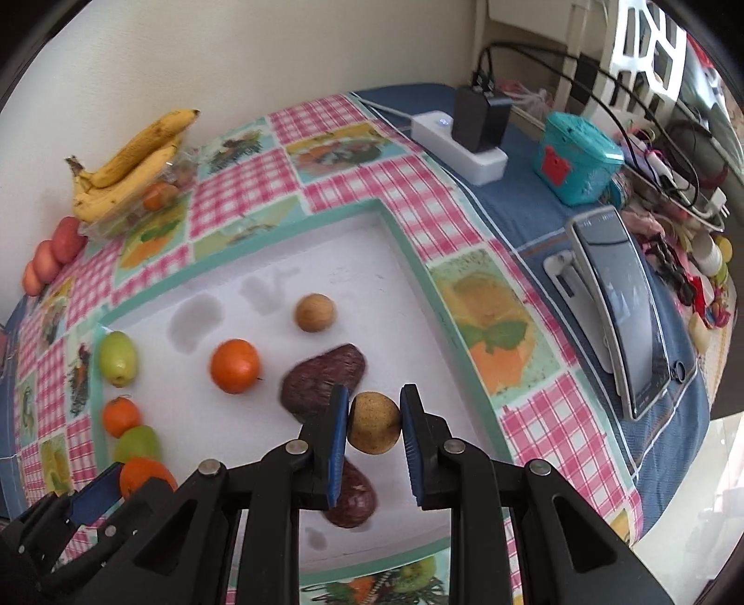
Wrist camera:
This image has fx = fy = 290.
If this photo were mirrored left-to-right, would the power strip then appear to the left of the small brown round fruit near x=314, y=313?
1) no
2) yes
2)
Measuring horizontal pixel position from the image's left edge, is the small brown round fruit near x=314, y=313 farther from that edge than the green fruit near x=140, y=442?
1) yes
2) no
1)
Which side of the photo, bottom or top, should a crop start from so that the green fruit near x=140, y=442 disappears before the small brown round fruit near x=314, y=313?
1) top
2) bottom
2)
If the green fruit near x=140, y=442 gets picked up only if it is not farther from the camera than the power strip, does the green fruit near x=140, y=442 get picked up?
1) no
2) yes
2)
With x counting up from the image's left edge, would assigning the green fruit near x=140, y=442's x to the power strip by mistake give an x that is too small or too large?
1) too small
2) too large
1)
